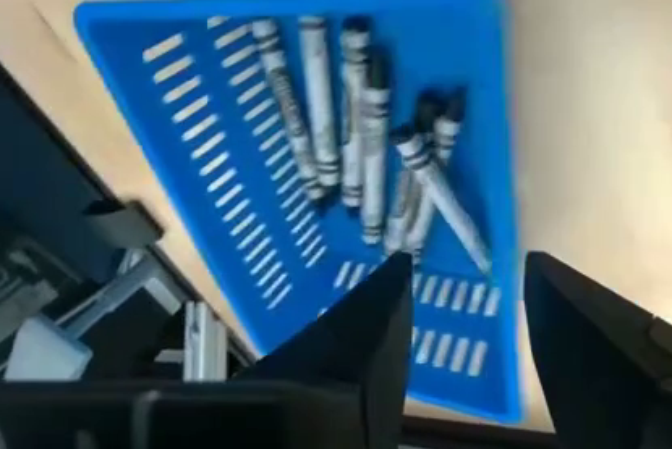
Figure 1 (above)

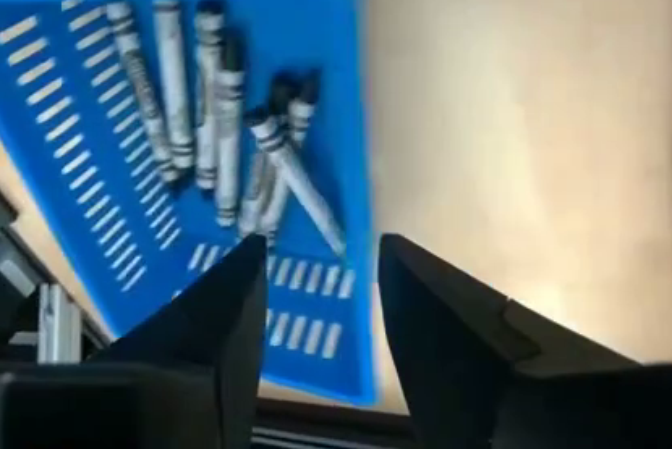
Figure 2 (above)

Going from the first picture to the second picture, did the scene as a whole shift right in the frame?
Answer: no
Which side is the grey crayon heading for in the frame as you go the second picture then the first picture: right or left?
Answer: right
